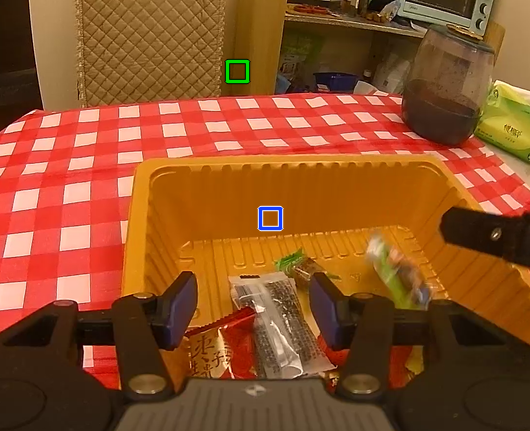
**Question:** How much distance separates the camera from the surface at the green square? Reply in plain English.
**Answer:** Around 119.8 centimetres.

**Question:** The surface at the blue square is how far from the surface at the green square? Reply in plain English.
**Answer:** 103.2 centimetres or so.

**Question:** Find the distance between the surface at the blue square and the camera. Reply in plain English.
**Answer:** 30.3 centimetres.

